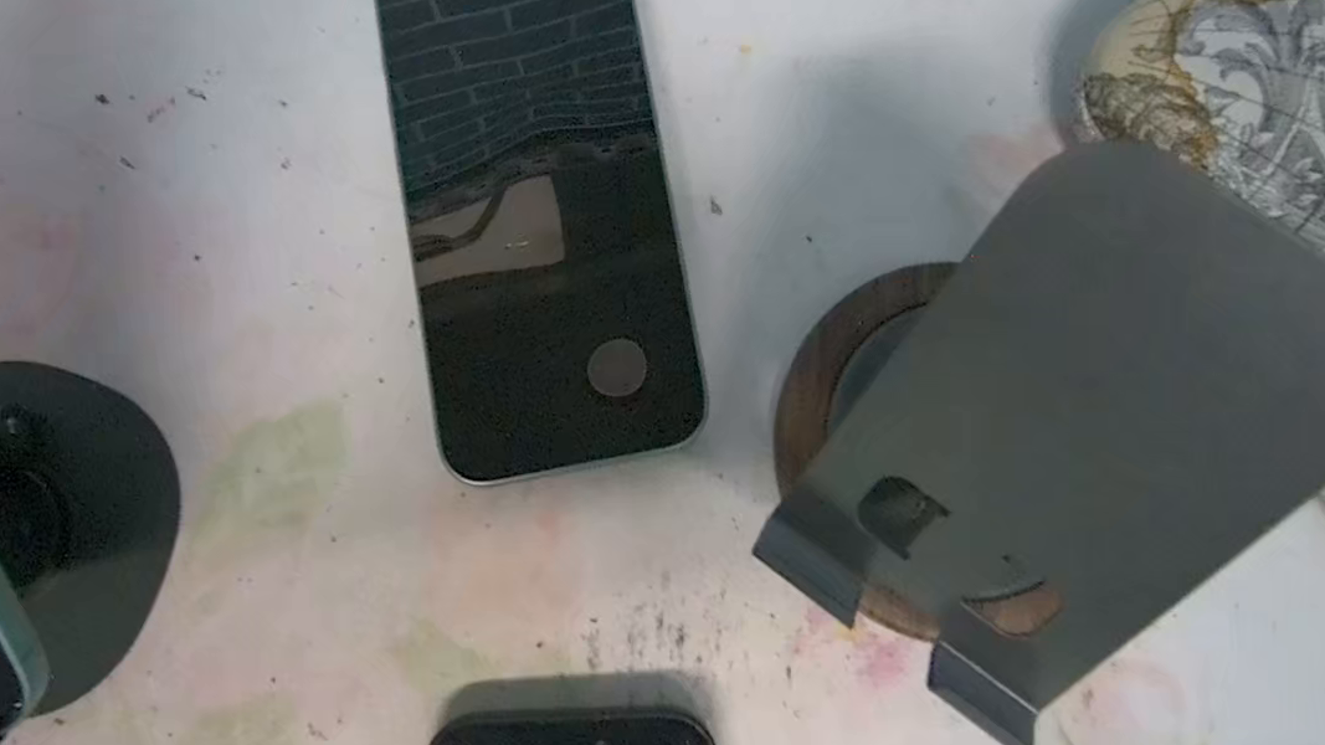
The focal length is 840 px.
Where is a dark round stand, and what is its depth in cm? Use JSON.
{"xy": [75, 499], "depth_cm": 21.9}
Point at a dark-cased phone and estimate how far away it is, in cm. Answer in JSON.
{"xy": [547, 261], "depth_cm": 22.7}
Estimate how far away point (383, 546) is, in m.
0.22
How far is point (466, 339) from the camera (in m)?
0.22
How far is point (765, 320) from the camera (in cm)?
23.2
